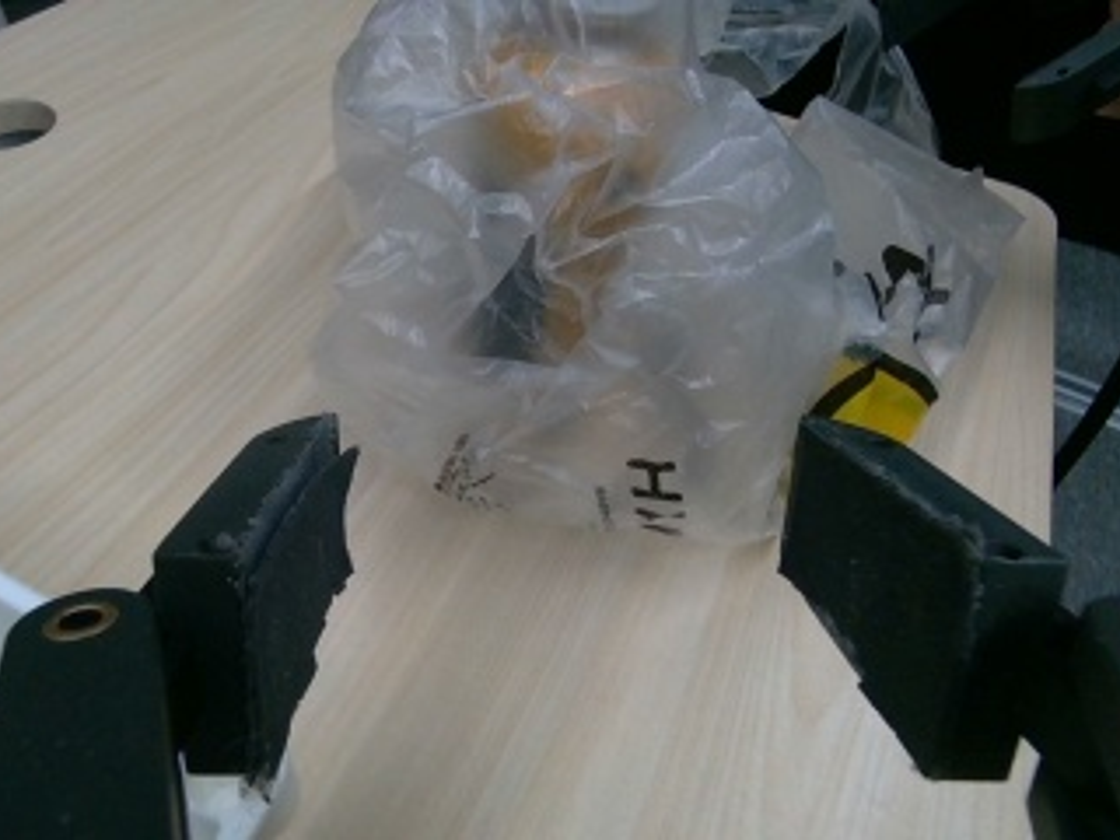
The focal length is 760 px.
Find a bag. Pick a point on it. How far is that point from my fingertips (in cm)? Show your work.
Where the fingertips would meet: at (565, 470), depth ≈ 11.4 cm
Bag: at (600, 299), depth ≈ 20.2 cm
Ahead = object depth - fingertip depth = 20.2 - 11.4 = 8.8 cm
Right of the fingertips ≈ 1.7 cm
Down from the fingertips ≈ -4.0 cm
Straight-line distance = sqrt(ahead^2 + right^2 + down^2) = sqrt(8.8^2 + 1.7^2 + (-4.0)^2) = 9.8 cm
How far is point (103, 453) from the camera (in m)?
0.271
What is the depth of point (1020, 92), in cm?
23.2
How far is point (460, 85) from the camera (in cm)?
19.8
